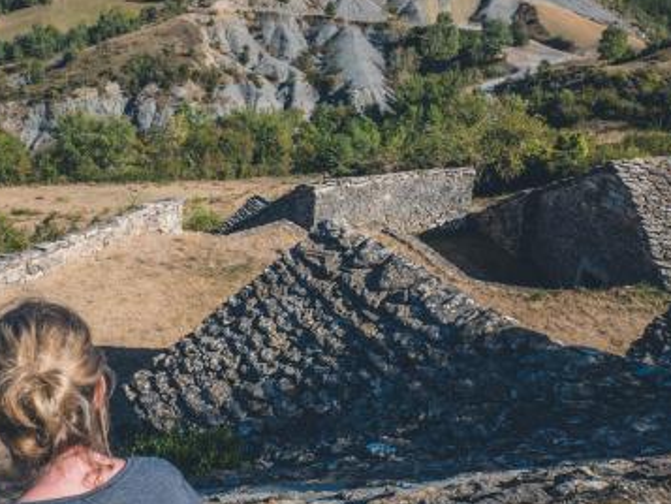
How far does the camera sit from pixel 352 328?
23.1ft

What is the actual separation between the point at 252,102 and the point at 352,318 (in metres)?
58.4

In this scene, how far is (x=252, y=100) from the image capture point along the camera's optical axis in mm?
63138

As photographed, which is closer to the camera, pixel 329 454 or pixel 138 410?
pixel 329 454

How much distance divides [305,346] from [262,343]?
23.1 inches

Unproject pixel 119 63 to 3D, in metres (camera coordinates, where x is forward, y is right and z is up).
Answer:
(62.49, -20.79, 18.21)

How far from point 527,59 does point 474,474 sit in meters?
74.1

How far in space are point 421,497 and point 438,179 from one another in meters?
18.3

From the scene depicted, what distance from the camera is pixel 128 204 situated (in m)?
29.2

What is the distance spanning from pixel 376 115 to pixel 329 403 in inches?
2181

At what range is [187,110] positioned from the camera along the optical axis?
53242mm

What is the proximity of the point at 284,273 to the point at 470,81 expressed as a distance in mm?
60775

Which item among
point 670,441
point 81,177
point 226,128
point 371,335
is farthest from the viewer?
point 226,128

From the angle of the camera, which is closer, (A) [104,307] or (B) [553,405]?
(B) [553,405]

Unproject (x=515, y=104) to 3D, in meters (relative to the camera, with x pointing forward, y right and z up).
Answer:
(37.51, 9.48, 7.86)

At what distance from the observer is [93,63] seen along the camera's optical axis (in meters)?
63.2

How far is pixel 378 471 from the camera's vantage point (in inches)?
202

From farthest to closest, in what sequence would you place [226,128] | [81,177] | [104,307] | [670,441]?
1. [226,128]
2. [81,177]
3. [104,307]
4. [670,441]

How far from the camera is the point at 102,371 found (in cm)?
222

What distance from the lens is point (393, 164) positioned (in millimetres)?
25728

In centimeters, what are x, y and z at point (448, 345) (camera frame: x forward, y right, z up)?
(637, 103, -87)

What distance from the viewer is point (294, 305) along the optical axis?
7.65 m
